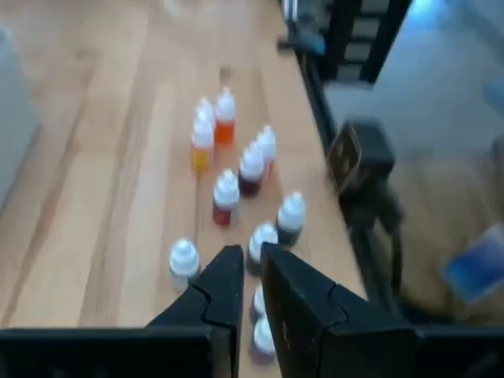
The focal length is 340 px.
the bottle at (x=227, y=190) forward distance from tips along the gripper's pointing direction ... 12.2 cm
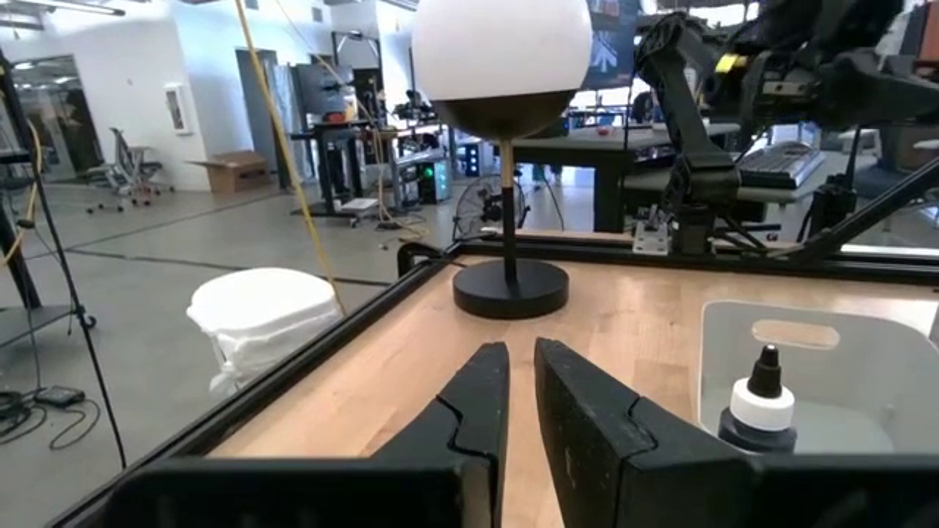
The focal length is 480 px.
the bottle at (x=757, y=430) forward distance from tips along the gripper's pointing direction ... 9.6 cm
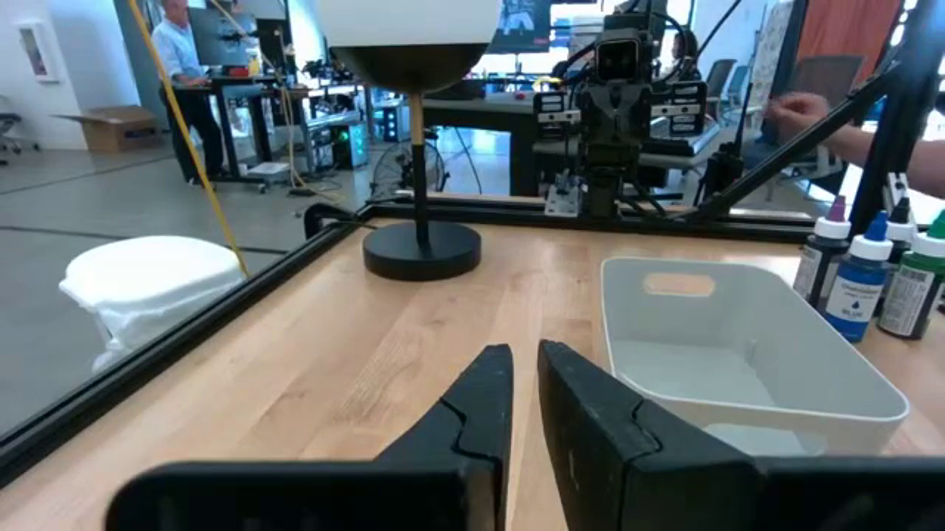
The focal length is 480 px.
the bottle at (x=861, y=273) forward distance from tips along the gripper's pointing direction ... 28.7 cm
